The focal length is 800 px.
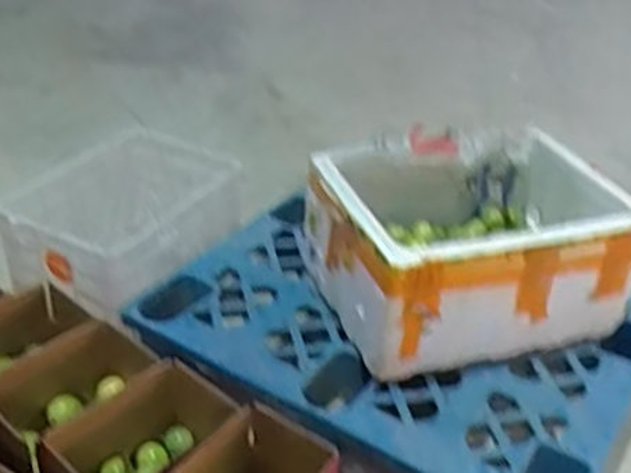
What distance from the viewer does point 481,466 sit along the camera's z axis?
147.8 cm

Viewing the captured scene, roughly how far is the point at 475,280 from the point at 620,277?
36.3 cm

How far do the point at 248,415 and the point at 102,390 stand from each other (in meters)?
0.276

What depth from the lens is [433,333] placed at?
1.543 metres

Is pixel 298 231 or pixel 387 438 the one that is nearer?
pixel 387 438

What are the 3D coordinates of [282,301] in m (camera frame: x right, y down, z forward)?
(-0.078, 0.152, 1.866)

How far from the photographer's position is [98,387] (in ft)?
4.610

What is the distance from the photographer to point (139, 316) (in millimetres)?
1707

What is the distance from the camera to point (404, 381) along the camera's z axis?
157.9 centimetres

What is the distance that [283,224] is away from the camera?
204.3 cm

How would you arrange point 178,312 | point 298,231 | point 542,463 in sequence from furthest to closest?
point 298,231, point 178,312, point 542,463

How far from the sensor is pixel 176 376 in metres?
1.338

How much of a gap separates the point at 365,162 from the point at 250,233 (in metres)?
0.413

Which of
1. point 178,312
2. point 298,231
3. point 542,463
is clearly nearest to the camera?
point 542,463

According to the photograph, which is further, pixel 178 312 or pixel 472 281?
pixel 178 312

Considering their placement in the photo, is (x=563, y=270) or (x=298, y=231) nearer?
(x=563, y=270)

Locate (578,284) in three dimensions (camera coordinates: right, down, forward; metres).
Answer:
(0.536, 0.098, 1.628)

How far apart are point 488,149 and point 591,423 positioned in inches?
26.45

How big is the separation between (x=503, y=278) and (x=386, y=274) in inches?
8.98

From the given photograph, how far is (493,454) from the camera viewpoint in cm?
148.0

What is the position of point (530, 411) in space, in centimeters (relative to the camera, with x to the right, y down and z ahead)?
(41.5, 33.8, 154.6)

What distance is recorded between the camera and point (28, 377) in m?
1.389

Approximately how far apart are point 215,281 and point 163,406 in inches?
21.26
